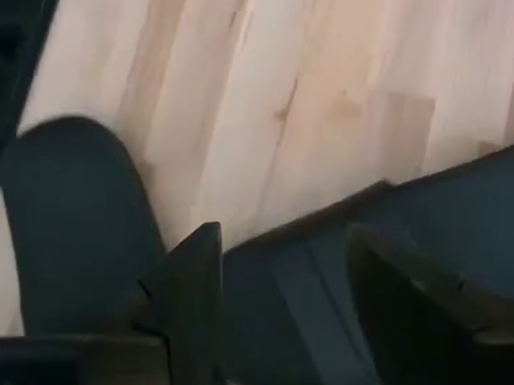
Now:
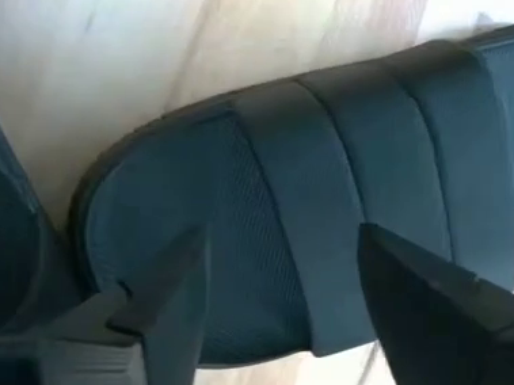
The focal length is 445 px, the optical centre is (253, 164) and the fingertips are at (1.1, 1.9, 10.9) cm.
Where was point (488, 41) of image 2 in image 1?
[475, 164]
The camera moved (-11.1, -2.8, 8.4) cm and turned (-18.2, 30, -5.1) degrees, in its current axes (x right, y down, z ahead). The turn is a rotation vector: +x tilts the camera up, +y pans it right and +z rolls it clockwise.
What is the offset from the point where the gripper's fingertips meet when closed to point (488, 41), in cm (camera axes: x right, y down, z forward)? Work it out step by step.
Same point in image 1: (475, 164)
Lens distortion: small
Without the rotation = (475, 164) rotated by (18.2, -30, 5.1) degrees = (234, 31)
Disparity in x = 234 - 488 = -254 px
Pixels from centre = 234 - 253 = -19 px
Depth = (focal length × move right - pixels from centre × move ahead) / disparity = (445 × (-11.1) - (-19) × 8.4) / (-254) = (-4939.5 - (-159.6)) / (-254) = -4779.9 / (-254) = 18.8 cm
Right of the camera ≈ 10.1 cm
Down from the camera ≈ -5.2 cm
Offset = (right, down, depth) - fingertips = (10.1, -5.2, 18.8) - (1.1, 1.9, 10.9) = (9.0, -7.1, 7.9) cm
Would closing now pinch that exact spot? no
